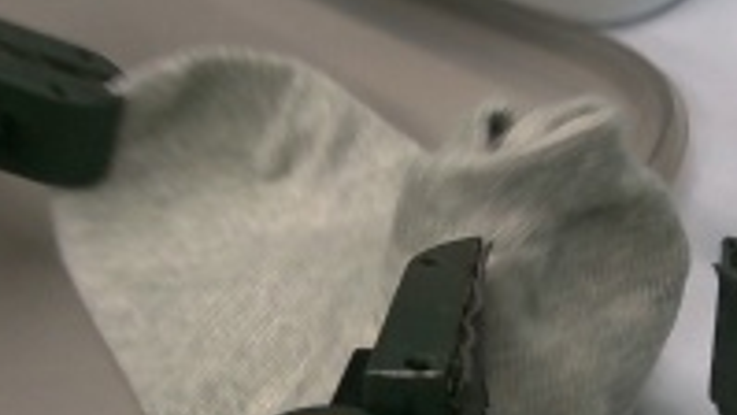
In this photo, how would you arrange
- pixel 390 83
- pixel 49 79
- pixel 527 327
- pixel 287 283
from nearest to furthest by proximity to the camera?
pixel 527 327 → pixel 287 283 → pixel 49 79 → pixel 390 83

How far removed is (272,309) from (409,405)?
0.08 meters

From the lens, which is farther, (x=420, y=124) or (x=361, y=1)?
(x=361, y=1)

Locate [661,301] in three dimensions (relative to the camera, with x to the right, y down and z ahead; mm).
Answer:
(37, 12, 97)

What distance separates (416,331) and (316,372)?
0.216 feet

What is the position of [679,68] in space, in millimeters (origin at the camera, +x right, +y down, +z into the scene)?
(72, -32, 178)

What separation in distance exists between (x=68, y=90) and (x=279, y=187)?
4.5 centimetres

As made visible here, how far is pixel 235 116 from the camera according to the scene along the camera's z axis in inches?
7.20

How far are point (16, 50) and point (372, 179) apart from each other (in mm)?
78

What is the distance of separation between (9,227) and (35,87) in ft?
0.22

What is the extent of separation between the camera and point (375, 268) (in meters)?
0.14

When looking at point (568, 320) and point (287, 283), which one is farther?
point (287, 283)

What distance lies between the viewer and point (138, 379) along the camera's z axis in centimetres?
16.2

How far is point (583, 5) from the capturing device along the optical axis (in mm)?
191

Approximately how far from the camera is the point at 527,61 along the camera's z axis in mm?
196

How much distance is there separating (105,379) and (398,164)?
76 millimetres

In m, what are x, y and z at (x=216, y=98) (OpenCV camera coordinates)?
(-0.031, -0.023, 0.183)

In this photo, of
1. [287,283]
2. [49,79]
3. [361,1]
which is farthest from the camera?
[361,1]

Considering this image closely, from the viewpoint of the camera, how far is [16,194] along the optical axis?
23.9 centimetres

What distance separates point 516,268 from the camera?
0.309 ft

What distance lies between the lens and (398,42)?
0.733ft

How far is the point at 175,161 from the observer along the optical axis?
0.18 metres
